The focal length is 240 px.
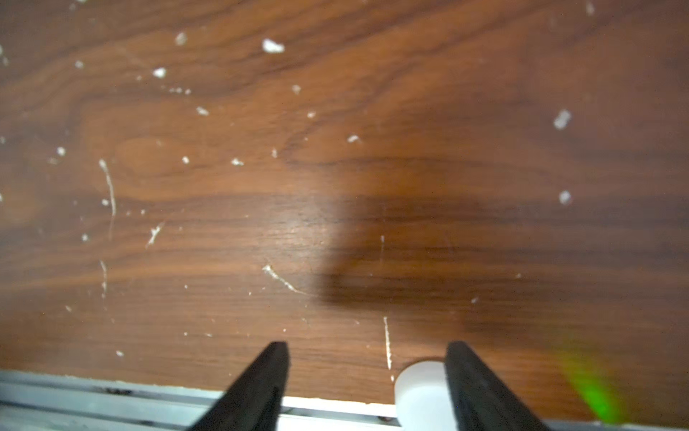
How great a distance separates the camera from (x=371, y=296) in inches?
4.50

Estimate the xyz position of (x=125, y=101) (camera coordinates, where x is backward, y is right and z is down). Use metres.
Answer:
(-0.108, -0.104, -0.049)

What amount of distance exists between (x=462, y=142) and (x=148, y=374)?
0.759 feet

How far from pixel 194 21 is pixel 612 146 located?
156mm

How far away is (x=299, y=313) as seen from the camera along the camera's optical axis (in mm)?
125

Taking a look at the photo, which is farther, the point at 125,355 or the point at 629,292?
the point at 125,355

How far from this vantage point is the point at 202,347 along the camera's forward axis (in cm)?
14.6

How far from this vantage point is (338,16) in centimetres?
8.4

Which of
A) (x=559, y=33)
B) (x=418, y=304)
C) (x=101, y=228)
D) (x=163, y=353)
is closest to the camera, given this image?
(x=559, y=33)

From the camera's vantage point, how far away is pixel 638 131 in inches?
3.08

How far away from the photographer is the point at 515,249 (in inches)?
3.79

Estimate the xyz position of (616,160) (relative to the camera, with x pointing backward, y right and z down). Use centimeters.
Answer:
(-8.2, 8.8, -1.8)

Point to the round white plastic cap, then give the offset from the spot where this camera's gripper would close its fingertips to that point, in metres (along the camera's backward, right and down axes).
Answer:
(419,392), offset (-0.019, 0.029, 0.026)

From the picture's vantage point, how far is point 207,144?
0.351 feet

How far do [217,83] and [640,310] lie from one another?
0.188 meters

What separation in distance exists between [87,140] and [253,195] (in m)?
0.089

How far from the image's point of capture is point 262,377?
7.3cm

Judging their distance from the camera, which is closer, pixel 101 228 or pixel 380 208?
pixel 380 208
